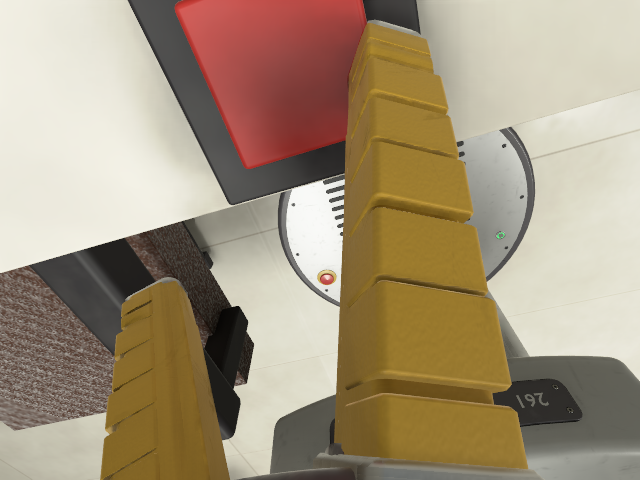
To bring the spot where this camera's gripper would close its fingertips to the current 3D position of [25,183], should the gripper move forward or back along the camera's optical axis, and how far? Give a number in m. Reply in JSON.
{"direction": "forward", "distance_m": 0.029}

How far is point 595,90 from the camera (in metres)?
0.15

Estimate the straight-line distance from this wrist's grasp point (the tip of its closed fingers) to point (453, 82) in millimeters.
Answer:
89

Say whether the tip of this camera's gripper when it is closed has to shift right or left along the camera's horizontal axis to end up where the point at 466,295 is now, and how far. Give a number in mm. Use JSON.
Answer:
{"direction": "right", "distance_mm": 19}

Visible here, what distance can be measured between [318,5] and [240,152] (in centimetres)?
4.8

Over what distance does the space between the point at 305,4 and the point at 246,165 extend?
0.05 meters

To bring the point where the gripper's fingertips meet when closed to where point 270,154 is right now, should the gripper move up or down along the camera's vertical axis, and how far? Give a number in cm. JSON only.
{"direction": "up", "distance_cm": 3.2}

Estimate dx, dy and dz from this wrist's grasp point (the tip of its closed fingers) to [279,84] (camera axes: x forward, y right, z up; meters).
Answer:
(-0.036, -0.012, 0.050)

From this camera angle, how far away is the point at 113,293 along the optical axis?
329 mm

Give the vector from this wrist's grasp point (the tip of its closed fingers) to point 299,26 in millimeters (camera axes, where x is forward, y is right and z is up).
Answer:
(-44, -6, 63)

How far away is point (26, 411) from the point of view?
0.67m

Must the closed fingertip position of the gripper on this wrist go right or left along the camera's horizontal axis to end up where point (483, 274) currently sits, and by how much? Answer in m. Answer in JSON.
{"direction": "right", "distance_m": 0.023}

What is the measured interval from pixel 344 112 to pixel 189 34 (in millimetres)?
49

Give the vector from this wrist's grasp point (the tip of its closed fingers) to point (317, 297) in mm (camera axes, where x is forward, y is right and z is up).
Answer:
(1091, -9, -197)

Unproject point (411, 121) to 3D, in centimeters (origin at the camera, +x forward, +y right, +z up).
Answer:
(6.5, 1.7, 2.2)

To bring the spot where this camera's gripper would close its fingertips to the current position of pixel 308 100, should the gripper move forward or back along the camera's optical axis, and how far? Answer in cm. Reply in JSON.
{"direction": "back", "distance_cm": 3.3}

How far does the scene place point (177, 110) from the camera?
0.501 ft

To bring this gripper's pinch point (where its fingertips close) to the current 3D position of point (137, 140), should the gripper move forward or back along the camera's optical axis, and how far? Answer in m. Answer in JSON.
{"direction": "forward", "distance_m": 0.018}

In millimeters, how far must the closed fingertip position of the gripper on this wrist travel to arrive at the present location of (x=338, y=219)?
641

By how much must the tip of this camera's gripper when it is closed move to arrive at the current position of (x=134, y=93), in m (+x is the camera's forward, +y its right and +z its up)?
(0.008, -0.079, 0.065)
